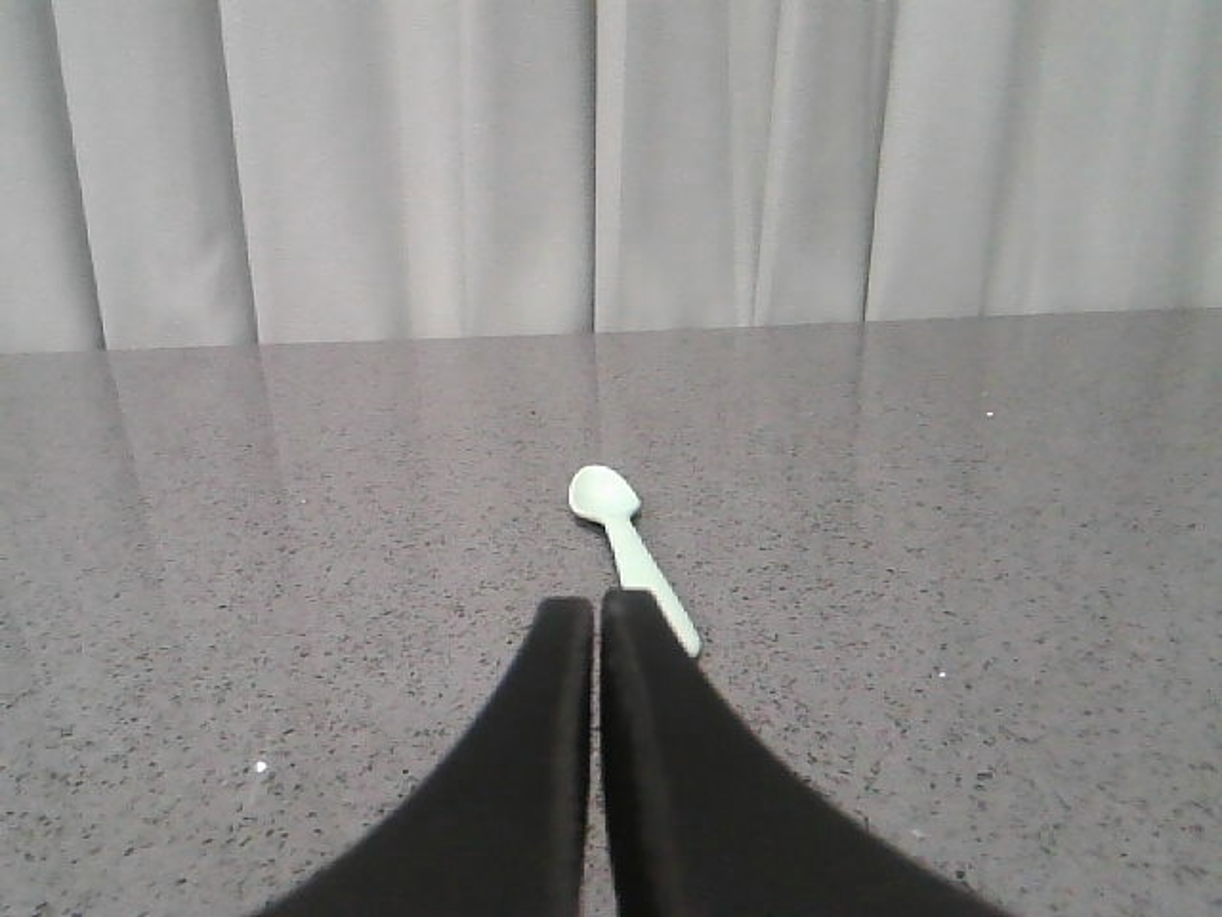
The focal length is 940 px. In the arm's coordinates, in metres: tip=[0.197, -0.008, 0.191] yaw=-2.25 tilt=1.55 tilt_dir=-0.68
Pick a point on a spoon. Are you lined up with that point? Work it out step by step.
Spoon: at (600, 495)
Where the gripper would land if it went straight down: below the picture
Offset right in the picture ≈ 0.011 m
Offset up in the picture ≈ 0.302 m
Picture right, in the arm's axes = (cos(yaw), sin(yaw)) = (cos(-2.25), sin(-2.25)) = (-0.628, -0.778)
Picture up, in the arm's axes = (-sin(yaw), cos(yaw)) = (0.778, -0.628)
Move = offset right × picture right + offset up × picture up = 0.011 × (-0.628, -0.778) + 0.302 × (0.778, -0.628) = (0.228, -0.198) m
New position = tip + move = (0.197, -0.008) + (0.228, -0.198) = (0.425, -0.206) m
Distance to move = √(0.228² + (-0.198)²) = 0.302 m
Lined up (within 0.02 m)? 0.302 ≥ 0.02, so no
